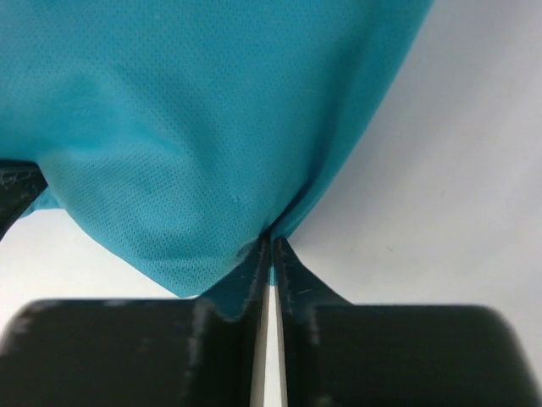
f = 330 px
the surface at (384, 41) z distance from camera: 10.5 cm
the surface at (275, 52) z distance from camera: 10.7 cm
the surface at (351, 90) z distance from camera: 11.4 cm
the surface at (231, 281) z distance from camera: 9.4 cm
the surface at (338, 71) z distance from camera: 11.1 cm
